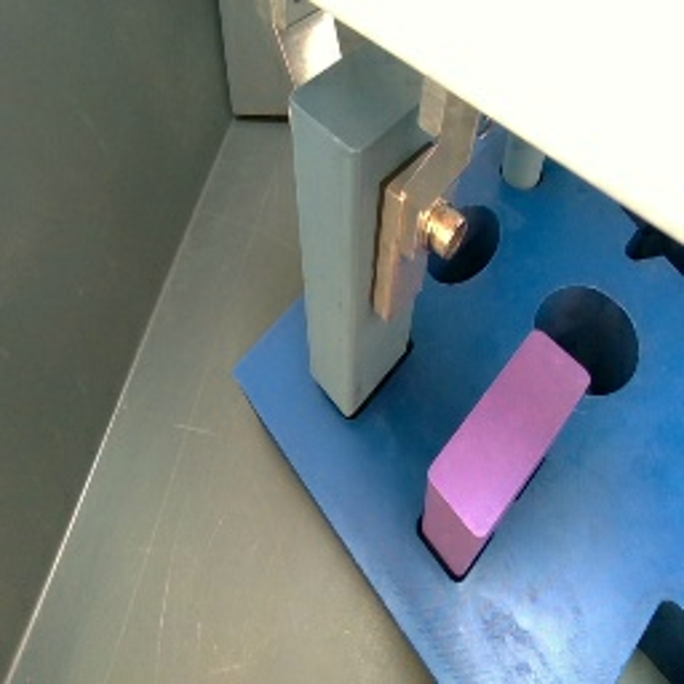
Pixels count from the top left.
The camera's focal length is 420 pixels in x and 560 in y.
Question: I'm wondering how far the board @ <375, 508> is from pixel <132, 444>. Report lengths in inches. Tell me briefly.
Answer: Pixel <132, 444> and the board @ <375, 508> are 6.5 inches apart.

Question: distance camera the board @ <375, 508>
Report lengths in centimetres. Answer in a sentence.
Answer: The camera sees the board @ <375, 508> at a depth of 17.1 centimetres.

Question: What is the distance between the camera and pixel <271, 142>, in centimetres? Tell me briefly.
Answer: In camera coordinates, pixel <271, 142> has a depth of 34.8 centimetres.

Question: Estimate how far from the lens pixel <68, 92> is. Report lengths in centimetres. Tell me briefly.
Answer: Pixel <68, 92> has a depth from the camera of 24.4 centimetres.

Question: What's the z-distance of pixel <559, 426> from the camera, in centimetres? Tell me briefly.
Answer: Pixel <559, 426> lies at roughly 12.2 centimetres from the camera.

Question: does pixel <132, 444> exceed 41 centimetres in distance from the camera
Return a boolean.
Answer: False

